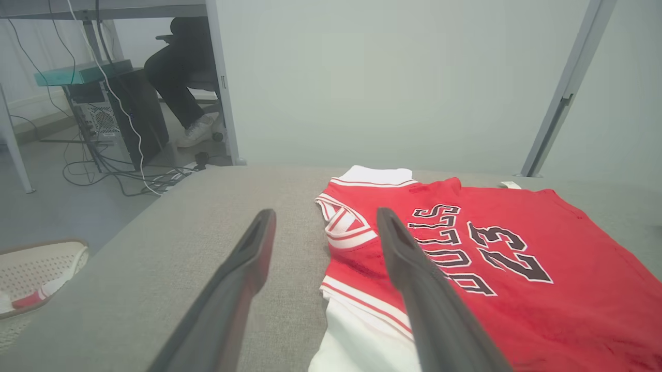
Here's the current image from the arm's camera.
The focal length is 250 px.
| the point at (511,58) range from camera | 67.6 centimetres. |
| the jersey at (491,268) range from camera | 29.4 centimetres. |
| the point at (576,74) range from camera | 68.2 centimetres. |
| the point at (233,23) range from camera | 68.0 centimetres. |
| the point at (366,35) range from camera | 67.6 centimetres. |
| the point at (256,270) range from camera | 8.0 centimetres. |
